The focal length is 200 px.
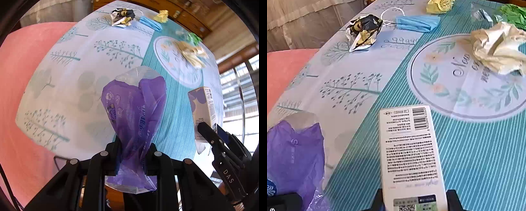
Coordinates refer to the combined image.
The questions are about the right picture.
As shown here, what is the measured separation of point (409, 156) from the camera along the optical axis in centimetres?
11.1

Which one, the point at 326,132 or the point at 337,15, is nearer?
the point at 326,132

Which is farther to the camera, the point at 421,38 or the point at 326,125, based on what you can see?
the point at 421,38

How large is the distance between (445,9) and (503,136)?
0.316 meters

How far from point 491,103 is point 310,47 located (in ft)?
5.245

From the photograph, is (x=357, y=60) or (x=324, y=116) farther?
(x=357, y=60)

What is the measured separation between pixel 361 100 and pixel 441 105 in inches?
4.66

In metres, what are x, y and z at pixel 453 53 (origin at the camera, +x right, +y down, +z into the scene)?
(0.092, -0.090, 0.311)

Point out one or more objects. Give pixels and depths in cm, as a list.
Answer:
- white carton (409, 154): 11.2 cm
- round printed emblem (448, 90): 26.3 cm
- crumpled cream paper (503, 49): 22.2 cm
- yellow wad (441, 1): 38.6 cm
- blue face mask (417, 22): 36.4 cm
- black-and-gold wrapper (365, 31): 34.7 cm

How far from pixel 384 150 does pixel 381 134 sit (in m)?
0.011

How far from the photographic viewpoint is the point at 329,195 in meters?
0.209

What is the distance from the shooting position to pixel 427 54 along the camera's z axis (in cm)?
32.2

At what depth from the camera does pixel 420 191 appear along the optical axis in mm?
97

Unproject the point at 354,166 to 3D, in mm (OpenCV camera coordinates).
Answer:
(-52, 73, 226)

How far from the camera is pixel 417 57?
0.323 metres

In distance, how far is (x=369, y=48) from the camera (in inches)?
14.89

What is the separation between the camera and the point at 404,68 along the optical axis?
312mm

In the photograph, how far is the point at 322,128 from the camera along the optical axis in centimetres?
27.9
